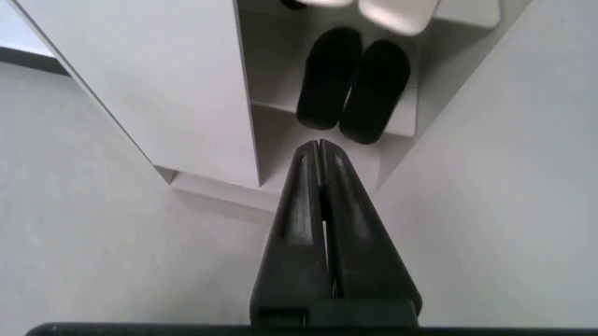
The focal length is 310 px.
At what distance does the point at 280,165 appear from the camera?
2.294 ft

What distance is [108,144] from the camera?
2.781 feet

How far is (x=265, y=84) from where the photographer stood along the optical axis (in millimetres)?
521

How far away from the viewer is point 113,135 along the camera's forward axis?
33.25 inches

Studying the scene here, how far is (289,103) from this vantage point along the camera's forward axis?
1.641ft

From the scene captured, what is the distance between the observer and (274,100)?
505mm
